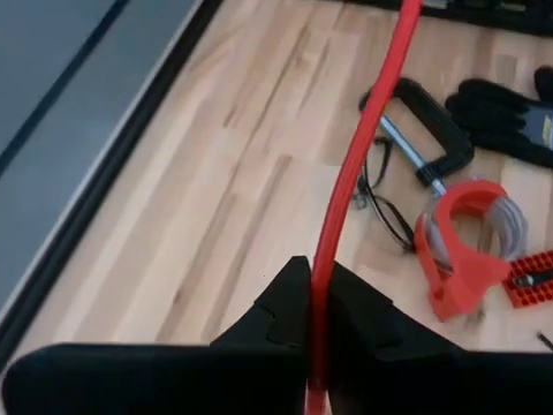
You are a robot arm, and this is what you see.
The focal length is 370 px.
- Which is at a greater distance from the camera, the spot at pixel [297, 136] or the spot at pixel [2, 168]?
1. the spot at pixel [297, 136]
2. the spot at pixel [2, 168]
- 2.
- What's the 3D distance the spot at pixel [127, 88] to the spot at pixel [356, 236]?
1. 147.7 centimetres
2. 65.2 centimetres
3. 98.2 centimetres
4. 222.2 centimetres
- 1.
- How far away from the viewer does the spot at pixel [356, 236] sit?
1. 41.1 centimetres
2. 58.2 centimetres
- 1.
